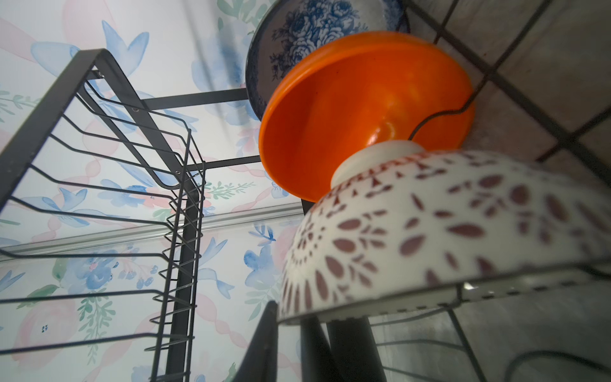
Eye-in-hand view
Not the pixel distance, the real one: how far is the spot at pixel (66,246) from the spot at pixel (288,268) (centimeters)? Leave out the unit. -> 84.7
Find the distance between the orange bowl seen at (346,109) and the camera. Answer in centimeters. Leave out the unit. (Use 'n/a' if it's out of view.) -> 13.2
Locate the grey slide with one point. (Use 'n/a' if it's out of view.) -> n/a
